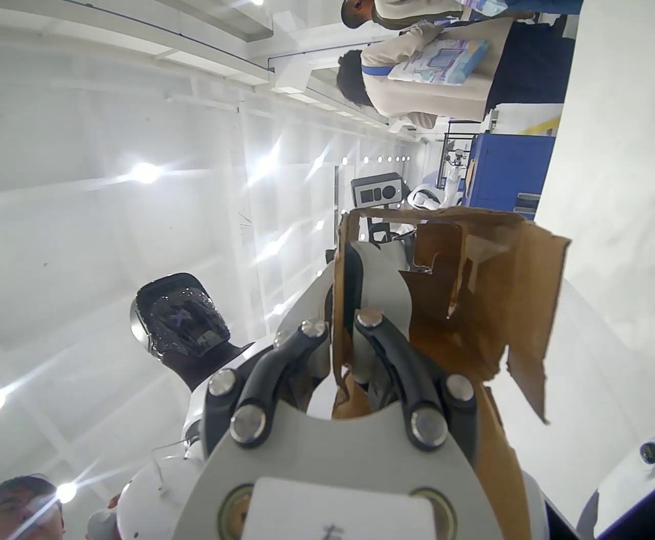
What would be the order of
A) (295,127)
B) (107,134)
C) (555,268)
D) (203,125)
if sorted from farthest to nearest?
(295,127) → (203,125) → (107,134) → (555,268)

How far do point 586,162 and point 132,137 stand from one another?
4.506 metres

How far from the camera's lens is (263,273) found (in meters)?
5.057

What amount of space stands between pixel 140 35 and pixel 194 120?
121.1 centimetres

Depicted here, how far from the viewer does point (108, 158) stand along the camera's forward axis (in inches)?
115.77

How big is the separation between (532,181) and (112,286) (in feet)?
15.043

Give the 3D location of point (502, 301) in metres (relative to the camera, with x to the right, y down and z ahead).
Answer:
(0.093, 0.027, 0.142)

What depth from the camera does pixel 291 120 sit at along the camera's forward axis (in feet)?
17.362

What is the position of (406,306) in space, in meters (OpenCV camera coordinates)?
(0.026, 0.020, 0.097)

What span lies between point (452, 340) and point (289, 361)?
0.136m

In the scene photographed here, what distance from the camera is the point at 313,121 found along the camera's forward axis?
5.816 m

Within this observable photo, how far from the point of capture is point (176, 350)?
19.36 inches

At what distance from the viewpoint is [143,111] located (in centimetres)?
317.6

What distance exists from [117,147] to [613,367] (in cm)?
458.4

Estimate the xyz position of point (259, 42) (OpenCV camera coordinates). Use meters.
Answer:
(-1.464, -3.700, 4.097)

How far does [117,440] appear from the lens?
3147mm

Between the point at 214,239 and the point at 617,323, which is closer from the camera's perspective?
the point at 617,323

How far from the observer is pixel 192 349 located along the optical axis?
0.501m

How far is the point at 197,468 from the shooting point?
305mm

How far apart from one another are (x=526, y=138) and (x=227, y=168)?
4.337 meters

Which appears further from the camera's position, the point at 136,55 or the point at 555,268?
the point at 136,55

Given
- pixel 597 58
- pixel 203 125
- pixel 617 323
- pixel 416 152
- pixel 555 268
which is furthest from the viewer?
pixel 416 152

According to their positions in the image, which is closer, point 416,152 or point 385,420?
point 385,420
